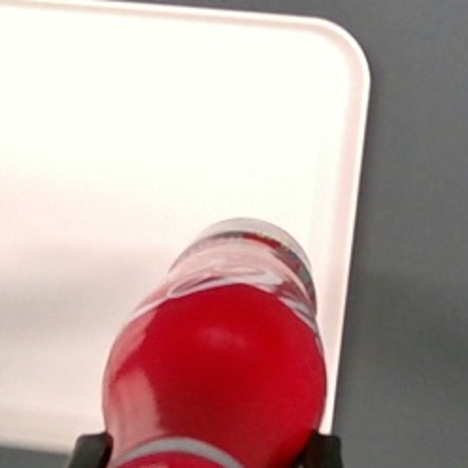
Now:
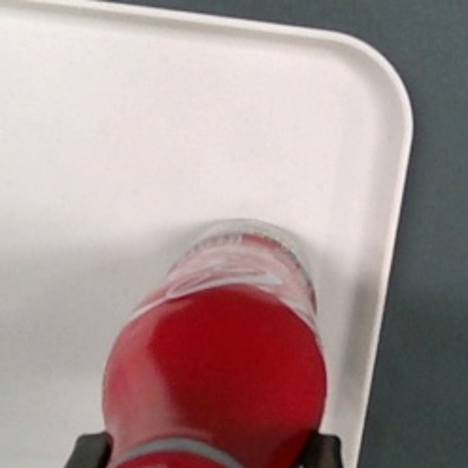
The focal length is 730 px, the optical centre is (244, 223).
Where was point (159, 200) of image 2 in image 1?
[200, 137]
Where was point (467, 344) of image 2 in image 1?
[413, 229]
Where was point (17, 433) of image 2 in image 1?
[108, 301]
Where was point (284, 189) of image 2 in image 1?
[283, 126]
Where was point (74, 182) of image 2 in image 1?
[143, 126]
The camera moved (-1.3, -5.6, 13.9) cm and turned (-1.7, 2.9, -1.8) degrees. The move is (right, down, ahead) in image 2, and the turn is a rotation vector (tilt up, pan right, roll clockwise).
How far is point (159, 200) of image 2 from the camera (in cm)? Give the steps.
Same point in image 1: (200, 137)
Lens distortion: small
With the camera's turn undone = (200, 137) rotated by (1.7, -2.9, 1.8) degrees = (166, 113)
Disparity in y = 113 - 200 = -87 px
Pixels from centre = 113 - 223 = -110 px
Depth = (focal length * move down - pixels from centre * move ahead) / disparity = (730 * (-5.6) - (-110) * 13.9) / (-87) = (-4088 - (-1529)) / (-87) = -2559 / (-87) = 29.4 cm
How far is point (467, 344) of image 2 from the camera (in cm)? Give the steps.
Same point in image 1: (413, 229)
Lens distortion: small
With the camera's turn undone = (413, 229) rotated by (1.7, -2.9, 1.8) degrees = (375, 212)
Disparity in y = 212 - 344 = -132 px
Pixels from centre = 212 - 223 = -11 px
Depth = (focal length * move down - pixels from centre * move ahead) / disparity = (730 * (-5.6) - (-11) * 13.9) / (-132) = (-4088 - (-152.9)) / (-132) = -3935.1 / (-132) = 29.8 cm
